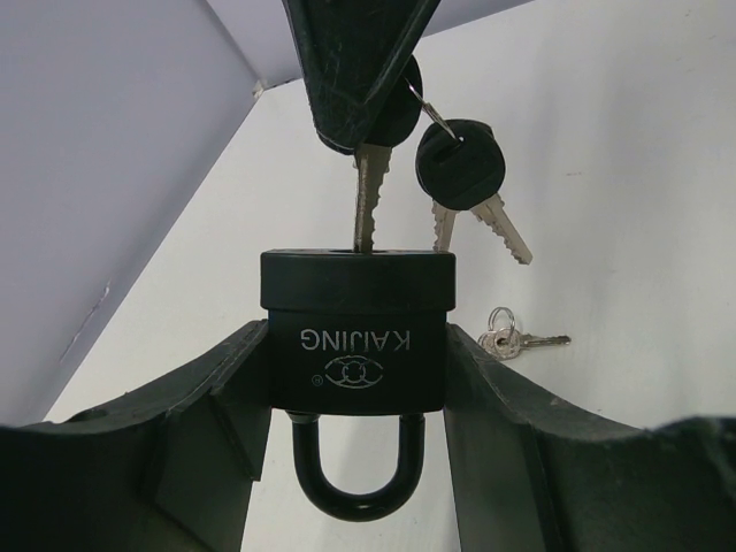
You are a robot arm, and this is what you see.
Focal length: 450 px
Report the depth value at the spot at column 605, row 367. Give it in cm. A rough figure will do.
Approx. 24 centimetres.
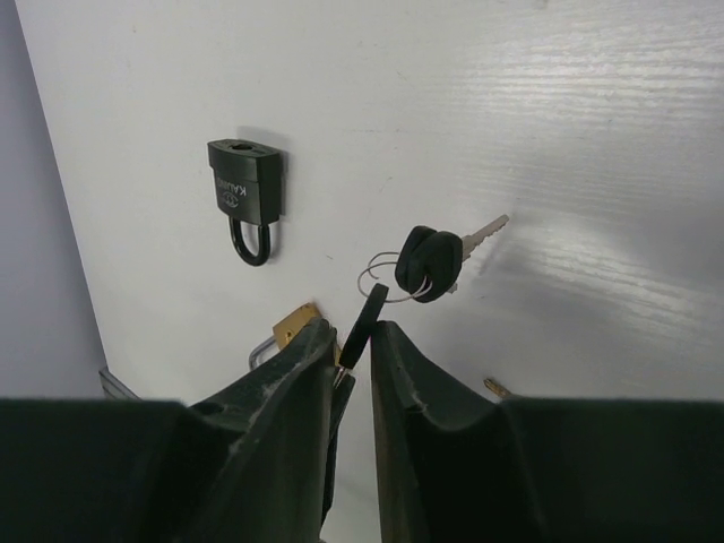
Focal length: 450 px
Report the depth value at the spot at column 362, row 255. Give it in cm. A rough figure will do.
Approx. 27 centimetres.
